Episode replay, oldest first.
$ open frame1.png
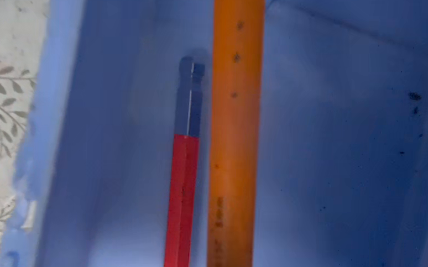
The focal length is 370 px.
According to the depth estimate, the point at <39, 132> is 8.4 cm from the camera.
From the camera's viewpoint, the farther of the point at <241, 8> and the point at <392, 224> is the point at <392, 224>.
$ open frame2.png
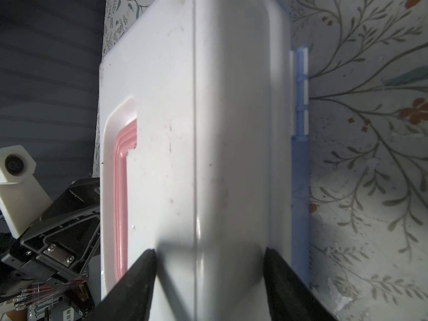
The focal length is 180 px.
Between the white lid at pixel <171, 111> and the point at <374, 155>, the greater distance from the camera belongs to the point at <374, 155>.
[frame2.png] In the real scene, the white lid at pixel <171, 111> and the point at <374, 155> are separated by 14.5 cm, point to point.
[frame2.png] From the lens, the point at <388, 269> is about 12.9 cm away.
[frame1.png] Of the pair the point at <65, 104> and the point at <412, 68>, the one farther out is the point at <412, 68>.
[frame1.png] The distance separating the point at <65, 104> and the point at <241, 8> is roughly 4.2 cm.
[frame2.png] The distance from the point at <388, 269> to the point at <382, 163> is 6.9 cm.
